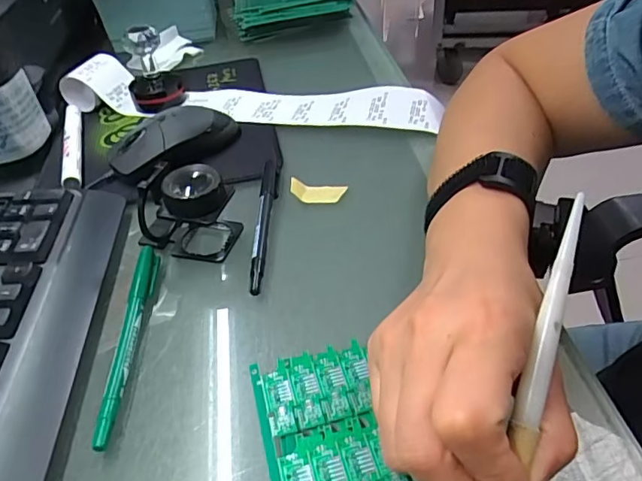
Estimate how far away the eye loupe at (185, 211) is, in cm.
35.0
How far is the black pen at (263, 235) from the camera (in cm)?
37.2
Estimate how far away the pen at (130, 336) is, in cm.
30.4
